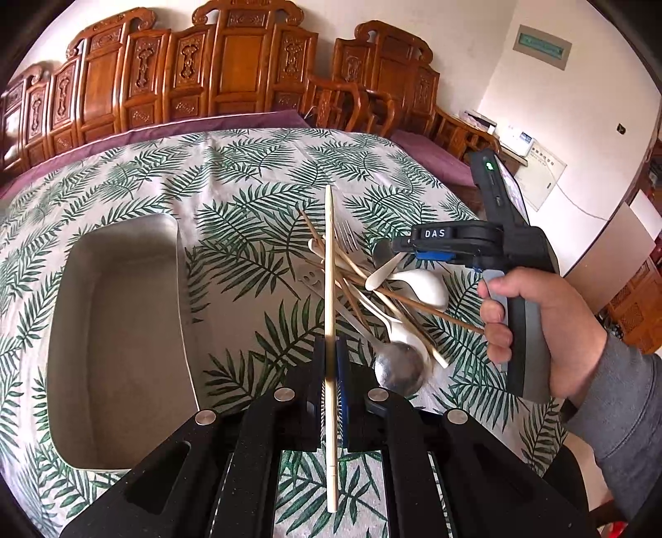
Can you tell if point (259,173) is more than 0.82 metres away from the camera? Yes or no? No.
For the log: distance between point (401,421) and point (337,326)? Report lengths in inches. 6.3 inches.
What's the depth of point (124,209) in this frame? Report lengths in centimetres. 25.7 centimetres.
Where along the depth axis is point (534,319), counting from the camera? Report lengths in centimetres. 14.6 centimetres.
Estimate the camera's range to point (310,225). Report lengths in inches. 11.9 inches.
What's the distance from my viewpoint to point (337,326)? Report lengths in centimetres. 22.4 centimetres.
